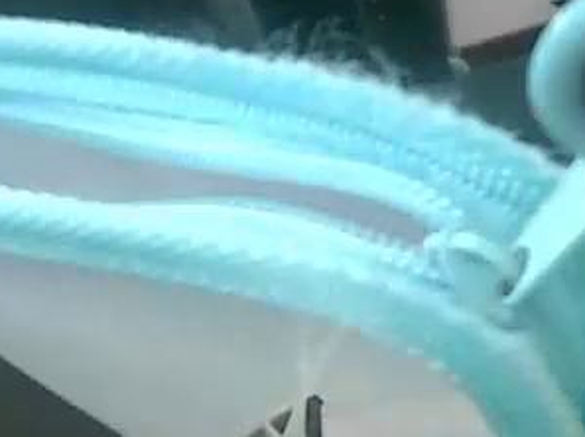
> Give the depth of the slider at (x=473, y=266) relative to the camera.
11.3 cm
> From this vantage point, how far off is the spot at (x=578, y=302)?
11.9 cm
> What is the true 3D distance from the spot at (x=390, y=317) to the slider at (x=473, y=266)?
1.3 cm
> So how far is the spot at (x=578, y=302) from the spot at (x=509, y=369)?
1.4 cm
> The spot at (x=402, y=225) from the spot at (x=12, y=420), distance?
31.2 cm
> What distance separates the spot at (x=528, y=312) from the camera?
11.5 cm
